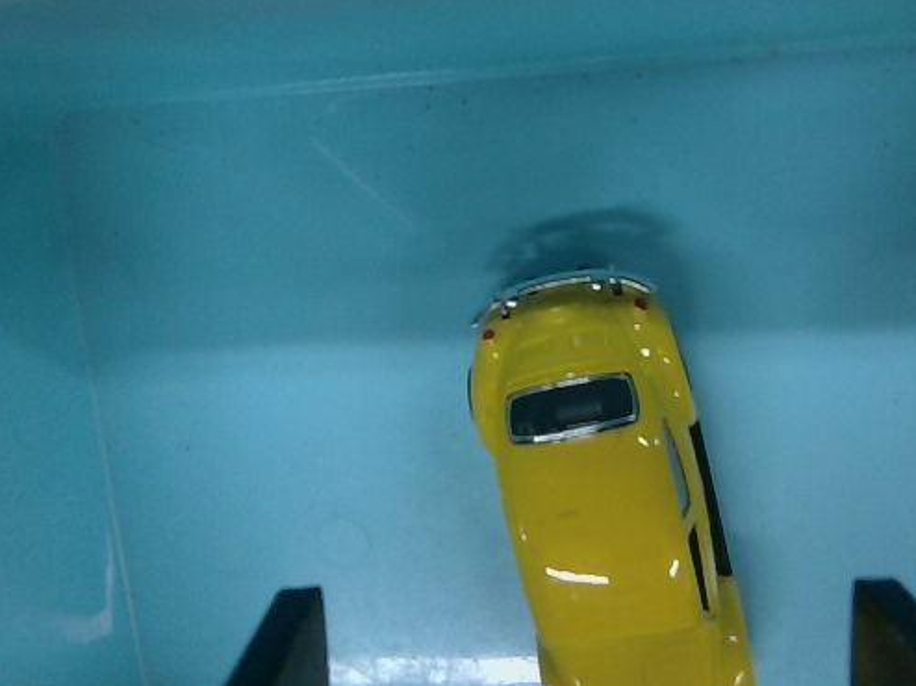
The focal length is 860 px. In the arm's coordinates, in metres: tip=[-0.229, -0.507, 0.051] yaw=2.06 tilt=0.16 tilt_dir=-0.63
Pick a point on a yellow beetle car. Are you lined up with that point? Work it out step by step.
Yellow beetle car: at (583, 410)
Spot straight below the gripper: (588, 579)
Gap right in the image ≈ -0.001 m
Gap up in the image ≈ 0.034 m
Image right, in the arm's axes = (cos(yaw), sin(yaw)) = (cos(2.06), sin(2.06)) = (-0.470, 0.883)
Image up, in the arm's axes = (-sin(yaw), cos(yaw)) = (-0.883, -0.470)
Move = gap right * image right + gap up * image up = -0.001 * (-0.470, 0.883) + 0.034 * (-0.883, -0.470) = (-0.030, -0.017) m
Goal = tip + move = (-0.229, -0.507) + (-0.030, -0.017) = (-0.259, -0.524) m
Distance to move = sqrt((-0.030)^2 + (-0.017)^2) = 0.034 m
Lined up (within 0.02 m)? 0.034 >= 0.02, so no
